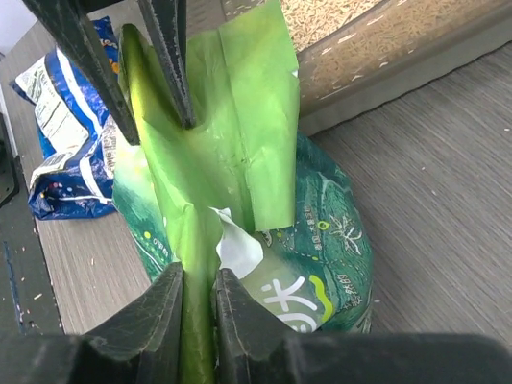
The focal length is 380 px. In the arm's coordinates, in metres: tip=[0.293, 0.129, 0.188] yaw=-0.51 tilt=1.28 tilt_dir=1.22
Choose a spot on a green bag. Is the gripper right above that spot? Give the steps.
Green bag: at (197, 192)
Going straight down, the gripper lands at: (199, 273)
Offset right in the picture ≈ 0.000 m
Offset up in the picture ≈ 0.034 m
Picture right, in the arm's axes = (cos(yaw), sin(yaw)) = (cos(-0.51), sin(-0.51)) = (0.873, -0.488)
Picture up, in the arm's axes = (-sin(yaw), cos(yaw)) = (0.488, 0.873)
Move = offset right × picture right + offset up × picture up = 0.000 × (0.873, -0.488) + 0.034 × (0.488, 0.873) = (0.017, 0.030) m
Target = tip + move = (0.293, 0.129) + (0.017, 0.030) = (0.310, 0.159) m
Distance to move = √(0.017² + 0.030²) = 0.034 m
Lined up (within 0.02 m)? 0.034 ≥ 0.02, so no
